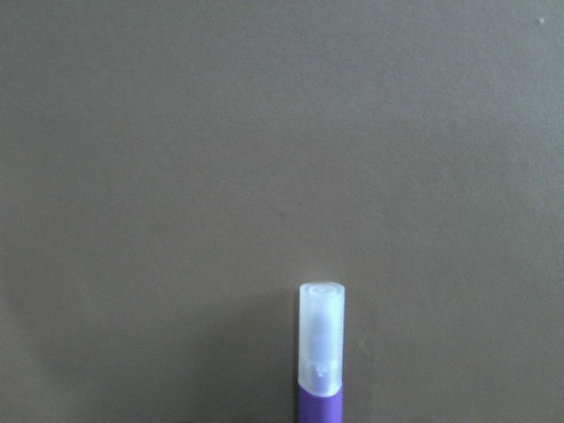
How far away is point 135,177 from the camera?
5.54 inches

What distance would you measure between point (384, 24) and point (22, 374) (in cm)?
17.9

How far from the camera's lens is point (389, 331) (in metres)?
0.151

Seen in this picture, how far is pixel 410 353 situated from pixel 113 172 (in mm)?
126

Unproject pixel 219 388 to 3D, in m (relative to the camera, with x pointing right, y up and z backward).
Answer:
(-0.024, -0.066, -0.152)

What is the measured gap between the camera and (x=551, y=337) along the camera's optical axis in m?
0.154

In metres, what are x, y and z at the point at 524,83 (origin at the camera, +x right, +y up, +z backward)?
(0.084, 0.044, -0.141)

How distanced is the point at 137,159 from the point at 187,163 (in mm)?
17

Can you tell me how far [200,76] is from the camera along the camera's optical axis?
13.7 centimetres

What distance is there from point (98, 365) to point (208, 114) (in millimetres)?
100

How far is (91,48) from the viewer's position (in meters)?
0.135

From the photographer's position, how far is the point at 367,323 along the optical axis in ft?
0.493

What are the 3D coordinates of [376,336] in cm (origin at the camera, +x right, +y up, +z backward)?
(3.5, -4.7, -15.1)

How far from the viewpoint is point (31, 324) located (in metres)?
0.146

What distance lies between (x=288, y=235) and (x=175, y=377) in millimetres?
67

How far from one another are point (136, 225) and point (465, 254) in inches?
4.66

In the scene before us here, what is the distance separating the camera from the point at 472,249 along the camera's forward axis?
0.148 meters

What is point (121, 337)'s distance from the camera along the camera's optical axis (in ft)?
0.485
